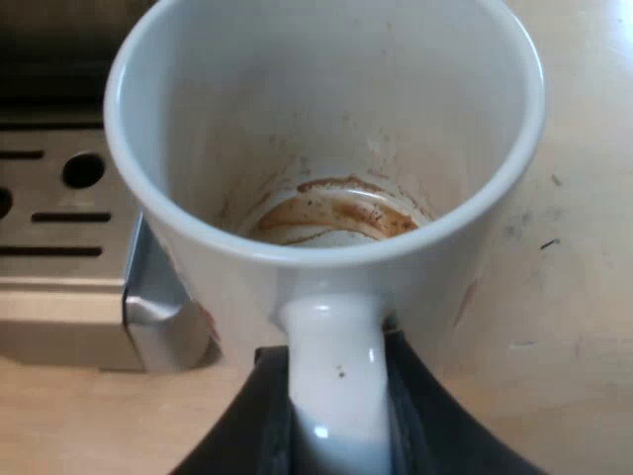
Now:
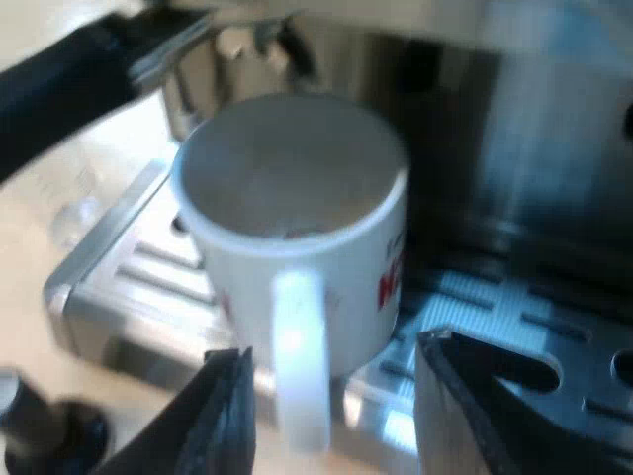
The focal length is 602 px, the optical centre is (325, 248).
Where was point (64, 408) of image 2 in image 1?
out of view
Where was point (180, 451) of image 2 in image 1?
on the gripper
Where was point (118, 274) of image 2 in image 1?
out of view
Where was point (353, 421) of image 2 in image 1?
out of view
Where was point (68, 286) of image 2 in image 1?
out of view
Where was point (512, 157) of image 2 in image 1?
out of view
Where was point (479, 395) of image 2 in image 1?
on the gripper
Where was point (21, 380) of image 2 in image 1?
out of view
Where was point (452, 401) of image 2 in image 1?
on the gripper
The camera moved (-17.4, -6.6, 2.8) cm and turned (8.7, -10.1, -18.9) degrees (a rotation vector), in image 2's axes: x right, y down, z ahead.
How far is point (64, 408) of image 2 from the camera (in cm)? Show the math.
Match in image 1: out of view, so can't triangulate
Depth by eye: about 29.8 cm
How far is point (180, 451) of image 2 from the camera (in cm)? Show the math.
Match in image 1: it moves with the camera, so can't triangulate
Depth by eye: about 8.0 cm
